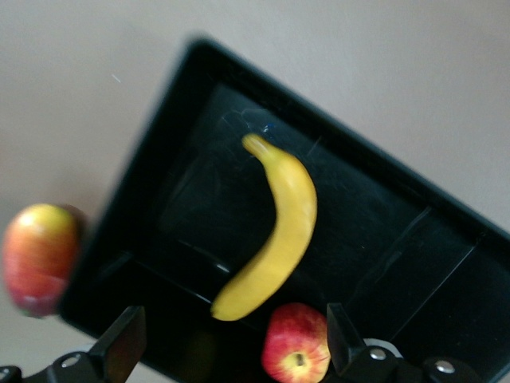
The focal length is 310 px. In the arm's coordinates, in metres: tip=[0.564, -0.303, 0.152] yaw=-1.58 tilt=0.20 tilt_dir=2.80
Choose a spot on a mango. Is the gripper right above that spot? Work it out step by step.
Mango: pixel (36, 254)
Spot straight below the gripper: (257, 213)
Error right in the image ≈ -0.205 m
Error up in the image ≈ -0.025 m
Image right, in the arm's axes = (cos(yaw), sin(yaw)) = (cos(-1.58), sin(-1.58)) = (-0.009, -1.000)
Image up, in the arm's axes = (-sin(yaw), cos(yaw)) = (1.000, -0.009)
Move = error right * image right + error up * image up = -0.205 * (-0.009, -1.000) + (-0.025) * (1.000, -0.009) = (-0.023, 0.205) m
New position = tip + move = (0.564, -0.303) + (-0.023, 0.205) = (0.541, -0.098) m
Distance to move = sqrt((-0.023)^2 + 0.205^2) = 0.206 m
Lined up (within 0.02 m)? 0.206 >= 0.02, so no
